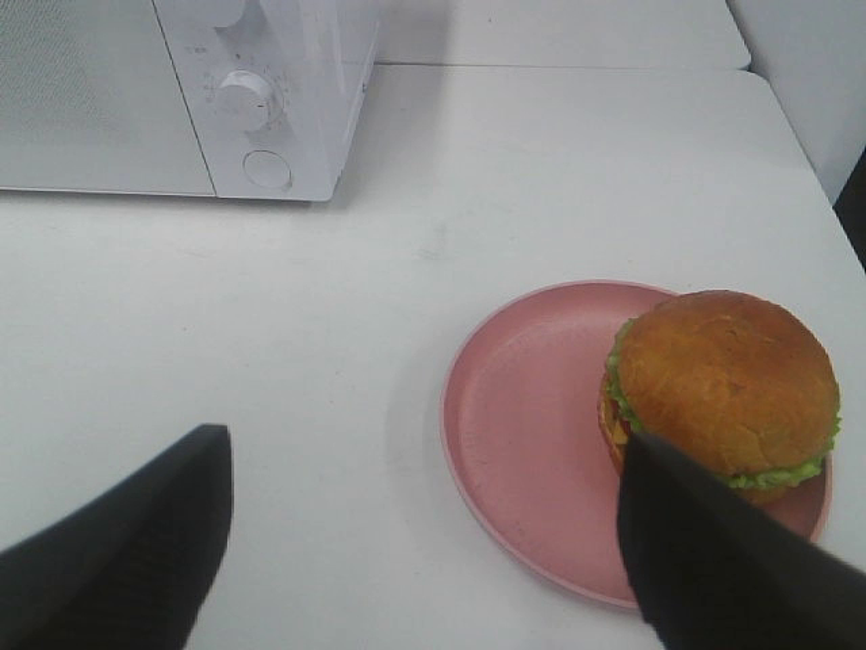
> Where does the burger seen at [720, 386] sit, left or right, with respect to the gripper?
right
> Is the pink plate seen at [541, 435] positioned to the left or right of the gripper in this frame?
right
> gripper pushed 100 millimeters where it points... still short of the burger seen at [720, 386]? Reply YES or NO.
YES
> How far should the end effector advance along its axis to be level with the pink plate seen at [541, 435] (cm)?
22.7 centimeters
